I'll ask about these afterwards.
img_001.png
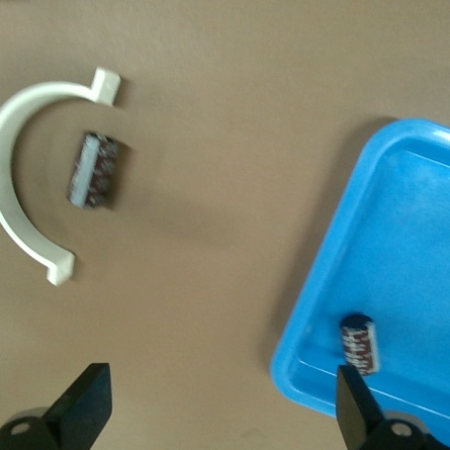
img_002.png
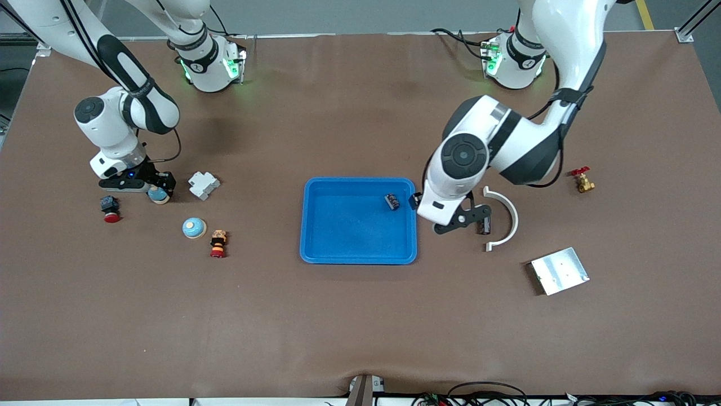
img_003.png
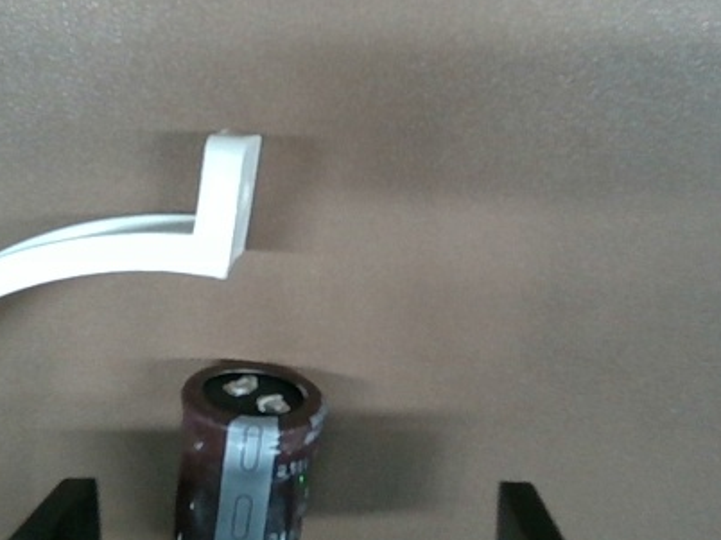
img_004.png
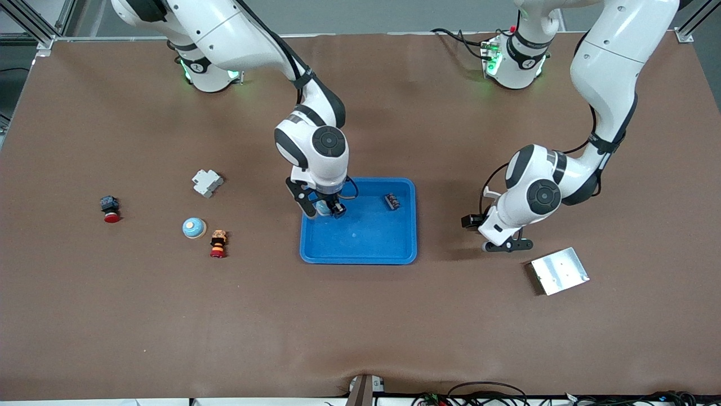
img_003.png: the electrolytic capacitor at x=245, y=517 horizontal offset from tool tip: left by 9 millimetres
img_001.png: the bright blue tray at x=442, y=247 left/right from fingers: right by 174 millimetres
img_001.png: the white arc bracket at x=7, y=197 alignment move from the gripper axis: left by 215 millimetres; up by 86 millimetres
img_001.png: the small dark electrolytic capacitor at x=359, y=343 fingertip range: 193 millimetres
